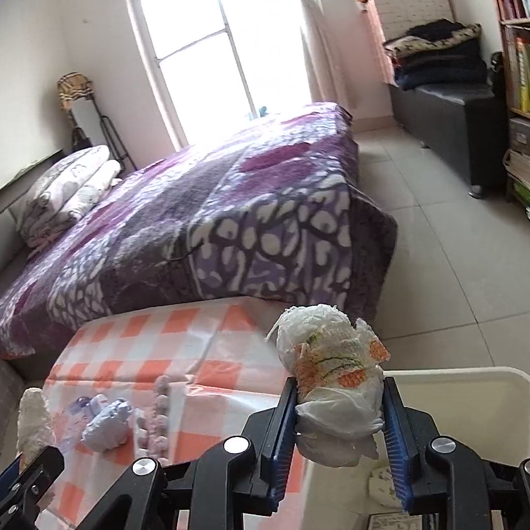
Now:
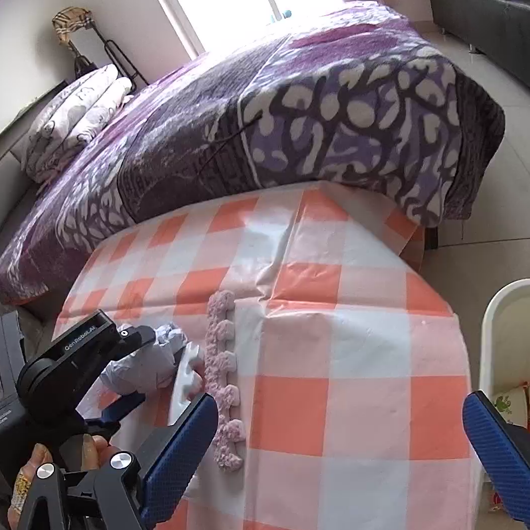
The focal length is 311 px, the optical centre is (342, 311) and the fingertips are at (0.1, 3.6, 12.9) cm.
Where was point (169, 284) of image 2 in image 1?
[132, 367]
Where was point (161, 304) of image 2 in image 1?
[125, 381]
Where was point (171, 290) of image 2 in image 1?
[133, 372]
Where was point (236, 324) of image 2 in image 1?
[170, 398]
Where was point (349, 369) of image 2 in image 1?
[233, 431]
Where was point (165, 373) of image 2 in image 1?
[120, 435]
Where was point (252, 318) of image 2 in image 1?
[180, 395]
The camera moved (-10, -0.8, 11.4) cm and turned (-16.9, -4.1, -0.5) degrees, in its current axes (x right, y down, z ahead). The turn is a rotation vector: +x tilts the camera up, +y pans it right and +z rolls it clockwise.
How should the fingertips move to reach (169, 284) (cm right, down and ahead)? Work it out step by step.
Match in image 1: (132, 367)
Lens distortion: too large to triangulate
Depth ≈ 30.4 cm
Right of the camera ≈ -19.0 cm
Down from the camera ≈ -3.0 cm
Offset = (right, down, depth) - fingertips = (-19.0, -3.0, 30.4) - (0.1, 3.6, 12.9) = (-19.1, -6.6, 17.5) cm
If I closed now, would that point be between the fingertips? no
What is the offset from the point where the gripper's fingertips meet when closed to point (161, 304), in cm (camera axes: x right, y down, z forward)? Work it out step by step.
Match in image 1: (125, 381)
Lens distortion: too large to triangulate
Depth ≈ 29.2 cm
Right of the camera ≈ -19.4 cm
Down from the camera ≈ -0.7 cm
Offset = (right, down, depth) - fingertips = (-19.4, -0.7, 29.2) - (0.1, 3.6, 12.9) = (-19.5, -4.3, 16.3) cm
If I closed now, would that point be between the fingertips? no
